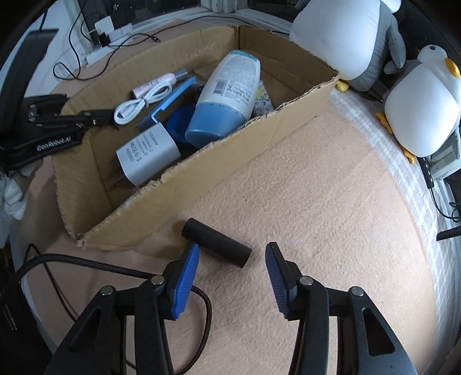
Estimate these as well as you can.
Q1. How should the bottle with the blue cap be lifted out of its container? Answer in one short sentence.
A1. Grip it gently around its sides and lift it straight up so that it clears the items around it.

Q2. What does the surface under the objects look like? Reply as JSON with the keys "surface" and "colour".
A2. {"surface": "flat tabletop", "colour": "light tan"}

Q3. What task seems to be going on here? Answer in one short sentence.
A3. A gripper seems to be reaching for a small dark object, perhaps to put it in the box with the other items.

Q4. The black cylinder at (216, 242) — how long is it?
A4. 5.2cm

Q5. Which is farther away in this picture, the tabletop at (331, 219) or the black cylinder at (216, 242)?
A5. The tabletop

